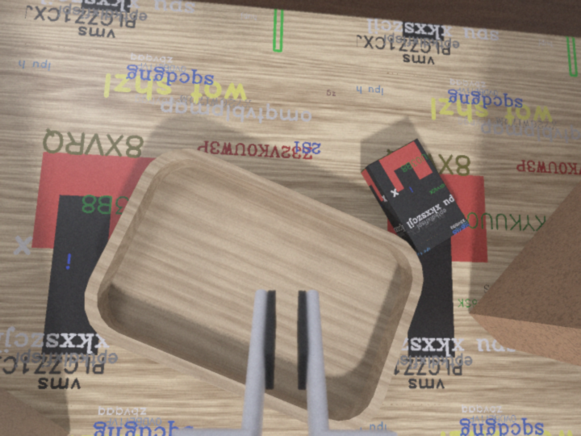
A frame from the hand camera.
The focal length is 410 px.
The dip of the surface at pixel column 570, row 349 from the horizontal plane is 90°.
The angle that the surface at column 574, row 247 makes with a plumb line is 0°.
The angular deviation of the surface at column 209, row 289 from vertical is 90°.
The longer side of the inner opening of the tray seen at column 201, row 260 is 14.8 cm.
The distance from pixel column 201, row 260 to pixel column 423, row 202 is 12.8 cm.
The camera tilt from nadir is 11°.
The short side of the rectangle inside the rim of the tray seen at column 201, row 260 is 9.4 cm.
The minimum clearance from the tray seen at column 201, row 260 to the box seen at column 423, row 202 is 0.4 cm.
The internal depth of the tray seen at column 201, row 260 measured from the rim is 1.7 cm.
